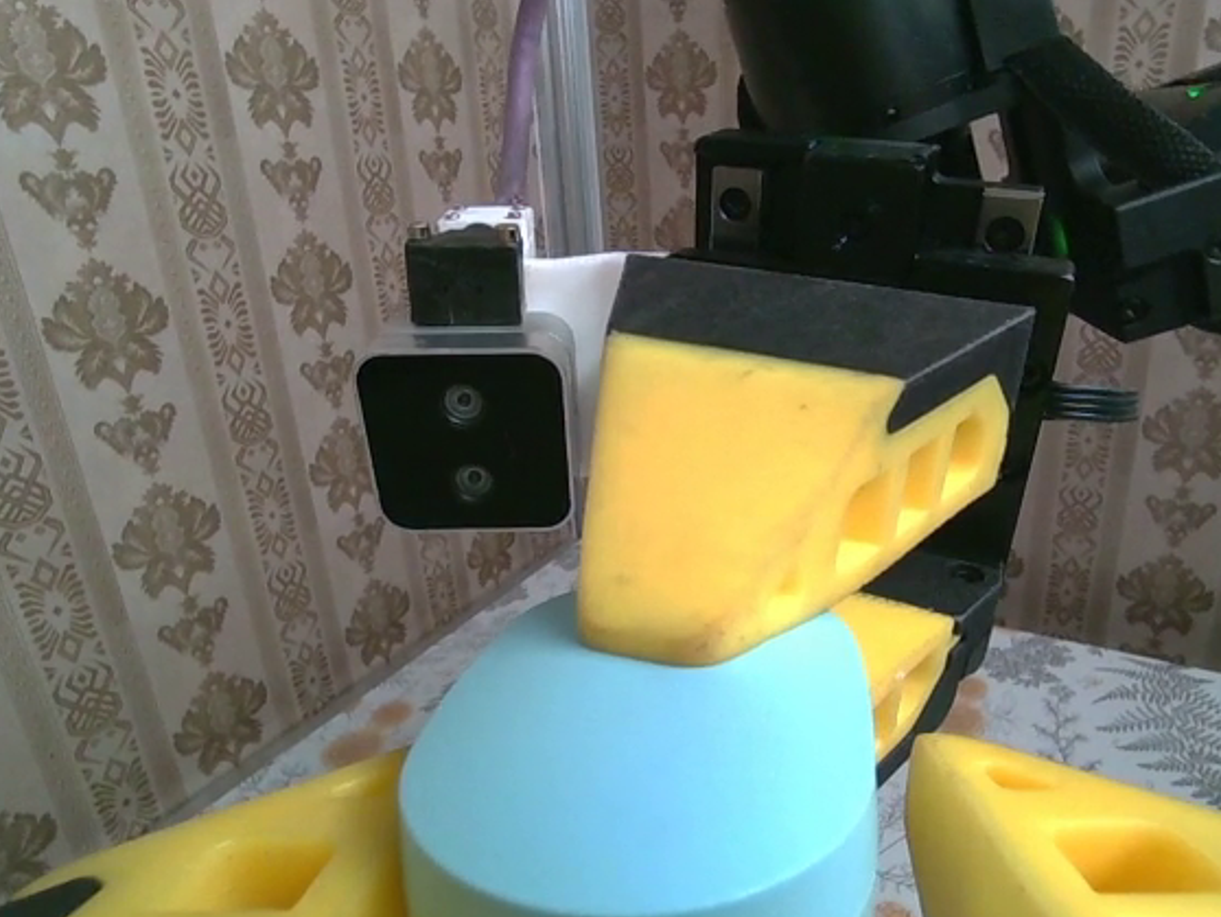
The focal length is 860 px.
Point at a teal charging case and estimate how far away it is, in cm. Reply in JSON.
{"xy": [622, 823], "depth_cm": 6.1}
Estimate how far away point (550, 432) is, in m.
0.171
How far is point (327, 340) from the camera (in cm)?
61.4
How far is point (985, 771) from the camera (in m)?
0.075
